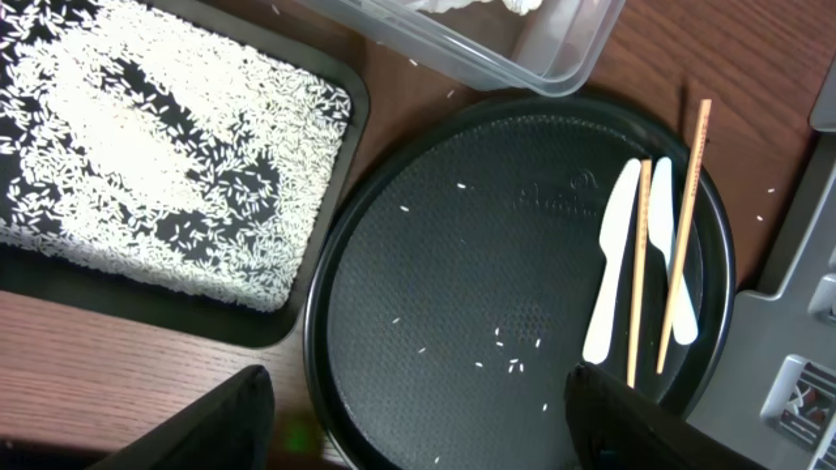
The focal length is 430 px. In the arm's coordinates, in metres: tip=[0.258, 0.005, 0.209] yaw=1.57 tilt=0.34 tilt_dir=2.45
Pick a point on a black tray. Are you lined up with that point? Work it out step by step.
Black tray: at (39, 276)
Spot straight below the gripper: (354, 225)
Gap right in the picture ~ -0.191 m
Gap up in the picture ~ -0.026 m
Picture right, in the arm's axes = (cos(yaw), sin(yaw)) = (cos(1.57), sin(1.57)) = (0.001, 1.000)
Picture up, in the arm's axes = (-sin(yaw), cos(yaw)) = (-1.000, 0.001)
Move = gap right * picture right + gap up * picture up = -0.191 * (0.001, 1.000) + (-0.026) * (-1.000, 0.001) = (0.026, -0.191) m
Target = tip + move = (0.258, 0.005) + (0.026, -0.191) = (0.284, -0.186) m
Distance to move = sqrt(0.026**2 + (-0.191)**2) = 0.193 m
Lined up (within 0.02 m)? 0.193 >= 0.02, so no
